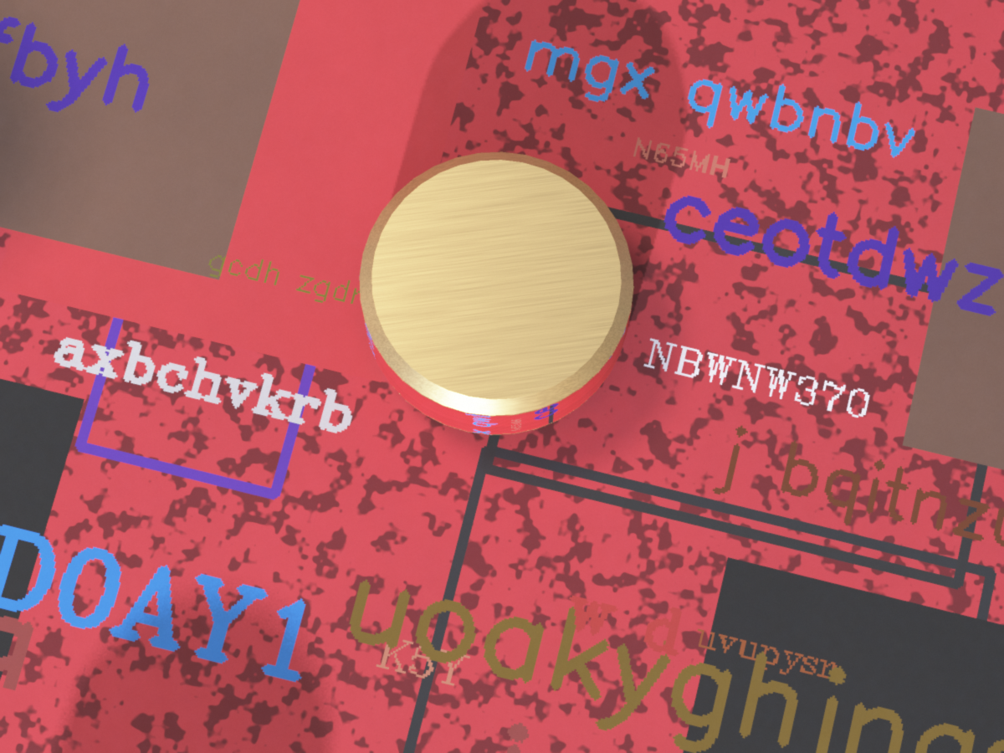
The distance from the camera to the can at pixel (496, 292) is 76.2 cm.
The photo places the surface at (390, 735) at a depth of 76.3 cm.
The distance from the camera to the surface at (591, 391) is 77.9 cm.
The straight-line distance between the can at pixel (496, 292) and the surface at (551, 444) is 5.6 cm.
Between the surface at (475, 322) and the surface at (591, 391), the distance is 4.7 cm.
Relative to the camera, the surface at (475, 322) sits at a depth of 75.9 cm.
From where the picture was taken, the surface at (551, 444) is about 78.6 cm away.
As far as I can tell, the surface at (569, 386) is 75.7 cm from the camera.
